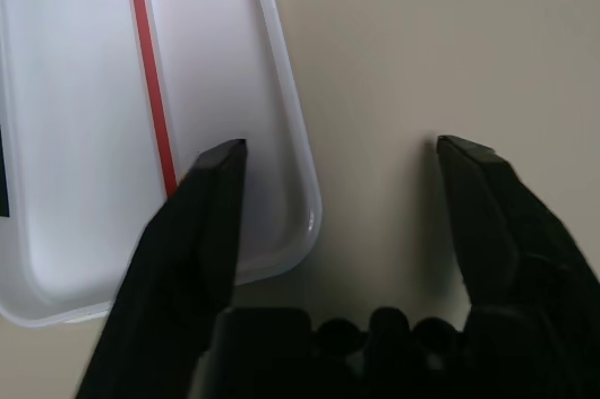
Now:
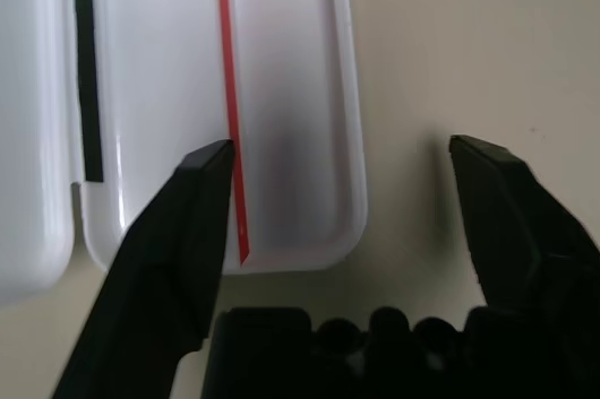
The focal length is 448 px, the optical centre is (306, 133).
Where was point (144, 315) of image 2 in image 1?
on the gripper
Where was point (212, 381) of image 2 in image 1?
on the gripper
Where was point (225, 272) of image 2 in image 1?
hidden
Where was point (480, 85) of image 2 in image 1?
out of view
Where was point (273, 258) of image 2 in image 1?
hidden
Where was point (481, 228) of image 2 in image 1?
on the gripper
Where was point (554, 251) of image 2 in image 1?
on the gripper
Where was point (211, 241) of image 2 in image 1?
on the gripper
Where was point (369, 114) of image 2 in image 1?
hidden
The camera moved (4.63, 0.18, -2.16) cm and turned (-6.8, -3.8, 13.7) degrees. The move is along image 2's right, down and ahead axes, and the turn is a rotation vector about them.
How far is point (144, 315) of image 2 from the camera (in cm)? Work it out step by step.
Match in image 1: it moves with the camera, so can't triangulate
Estimated depth ≈ 6.8 cm
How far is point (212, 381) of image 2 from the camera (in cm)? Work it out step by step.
Match in image 1: it moves with the camera, so can't triangulate
Estimated depth ≈ 5.8 cm
